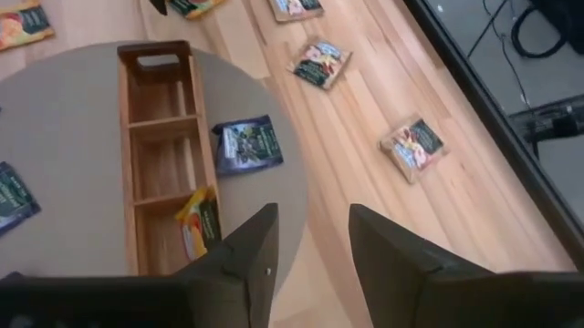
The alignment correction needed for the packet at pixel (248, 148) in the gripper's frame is 57 mm to the left and 43 mm down.
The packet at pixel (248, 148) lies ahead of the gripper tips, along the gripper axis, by 221 mm.
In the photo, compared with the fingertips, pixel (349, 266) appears lower.
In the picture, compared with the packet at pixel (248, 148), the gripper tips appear lower.
